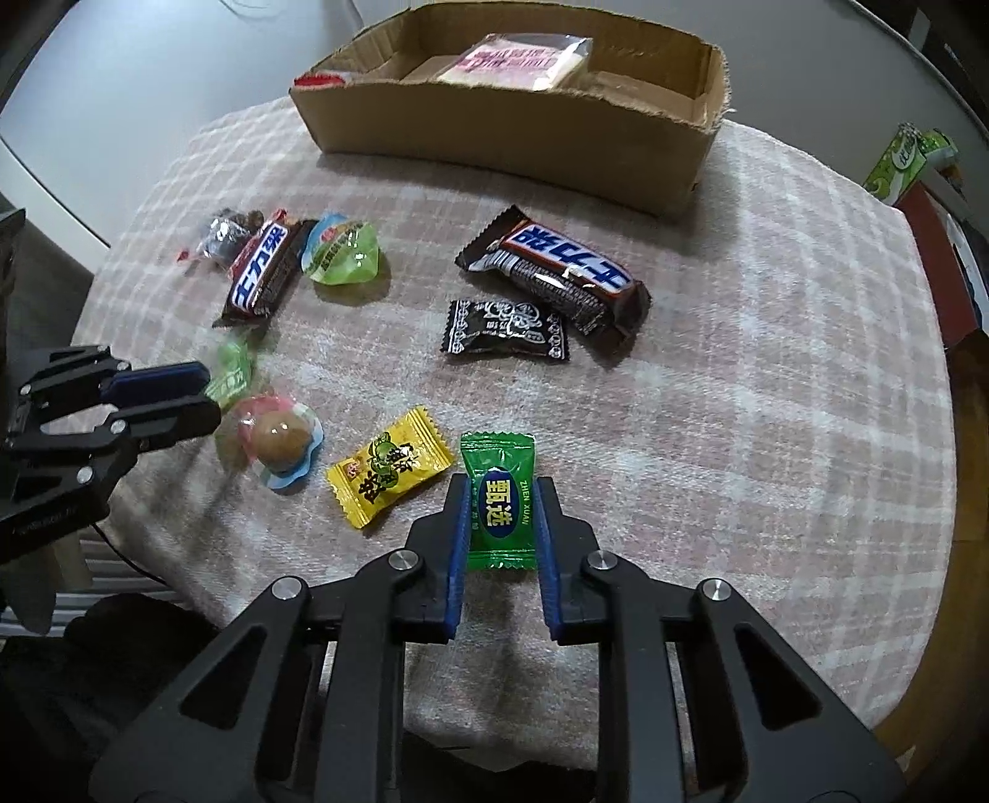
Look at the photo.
Query: Trimming a strip off just one side edge, which side, right or left, would you crop to cut out the black packet at pixel 504,327 but keep the brown ball at pixel 278,435?
Result: right
Query: Suppose the picture is drawn on a screen starting at its top row. Which shows up first, the yellow candy at pixel 389,472 or the green jelly cup at pixel 340,246?
Result: the green jelly cup
Query: Trimming one side off the image so that the brown ball at pixel 278,435 stays in, which side goes, the left or right?
Result: right
Query: To pass between the dark green candy at pixel 499,501 and the green jelly cup at pixel 340,246 without going around either, which side of the dark green candy at pixel 499,501 should the fingers skim past, left or right?
Result: left
